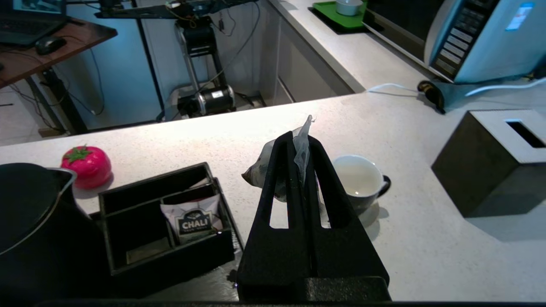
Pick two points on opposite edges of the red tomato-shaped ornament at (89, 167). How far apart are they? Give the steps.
Real size ≈ 8.3 cm
Endpoints: (74, 147), (103, 185)
Size in the image = √((103 - 74)² + (185 - 147)²) = 48 px
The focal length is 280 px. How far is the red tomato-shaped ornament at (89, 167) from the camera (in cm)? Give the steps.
Depth = focal length × real size / size in the image = 280 × 8.3 / 48 = 48.4 cm
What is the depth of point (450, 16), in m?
0.698
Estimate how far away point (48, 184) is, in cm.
29.5
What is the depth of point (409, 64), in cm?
88.1
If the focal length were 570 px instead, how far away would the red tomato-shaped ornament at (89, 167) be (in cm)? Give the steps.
Depth = focal length × real size / size in the image = 570 × 8.3 / 48 = 98.6 cm
